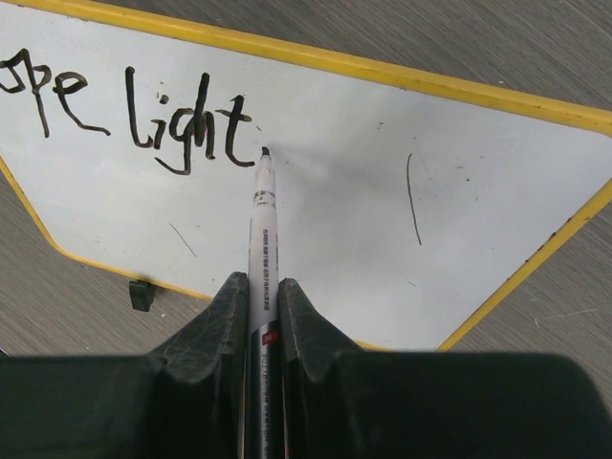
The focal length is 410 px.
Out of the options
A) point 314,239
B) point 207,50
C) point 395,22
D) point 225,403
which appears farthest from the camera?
point 395,22

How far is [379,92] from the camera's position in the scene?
0.15m

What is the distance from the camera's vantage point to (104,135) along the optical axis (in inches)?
7.97

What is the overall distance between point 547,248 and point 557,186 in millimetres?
40

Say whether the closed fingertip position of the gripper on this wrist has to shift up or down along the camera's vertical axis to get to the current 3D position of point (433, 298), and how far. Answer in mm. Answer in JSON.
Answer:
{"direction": "down", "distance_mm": 21}

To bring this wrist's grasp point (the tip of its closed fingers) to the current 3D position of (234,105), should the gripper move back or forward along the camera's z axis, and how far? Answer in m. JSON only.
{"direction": "forward", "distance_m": 0.022}

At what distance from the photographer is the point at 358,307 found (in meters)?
0.28

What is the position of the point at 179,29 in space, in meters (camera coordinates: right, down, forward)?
(-0.046, -0.073, 0.148)

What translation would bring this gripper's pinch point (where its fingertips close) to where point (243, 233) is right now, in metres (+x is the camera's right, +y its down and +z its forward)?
(-0.022, -0.017, 0.095)

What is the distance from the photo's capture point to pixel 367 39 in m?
0.32

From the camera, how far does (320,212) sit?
0.21 m

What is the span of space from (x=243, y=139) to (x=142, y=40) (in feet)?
0.18

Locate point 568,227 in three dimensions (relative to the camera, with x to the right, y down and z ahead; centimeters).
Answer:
(11.1, -0.1, 18.4)

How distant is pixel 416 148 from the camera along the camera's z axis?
6.64 inches

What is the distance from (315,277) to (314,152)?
103mm

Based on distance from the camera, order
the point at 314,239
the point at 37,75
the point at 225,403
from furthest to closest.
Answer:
1. the point at 314,239
2. the point at 37,75
3. the point at 225,403

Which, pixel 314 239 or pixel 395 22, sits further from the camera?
pixel 395 22

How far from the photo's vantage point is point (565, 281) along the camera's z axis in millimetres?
327

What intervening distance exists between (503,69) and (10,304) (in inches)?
17.72

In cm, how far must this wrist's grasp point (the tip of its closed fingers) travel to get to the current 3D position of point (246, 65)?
8.2

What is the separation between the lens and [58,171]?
0.24m

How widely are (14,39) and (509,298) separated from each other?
0.35 m

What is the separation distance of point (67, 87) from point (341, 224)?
5.78 inches

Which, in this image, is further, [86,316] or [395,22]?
[86,316]

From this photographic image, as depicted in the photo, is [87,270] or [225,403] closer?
[225,403]

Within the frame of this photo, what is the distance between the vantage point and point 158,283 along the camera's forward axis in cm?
32.5

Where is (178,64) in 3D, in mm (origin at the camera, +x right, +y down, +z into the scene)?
(-50, -65, 160)
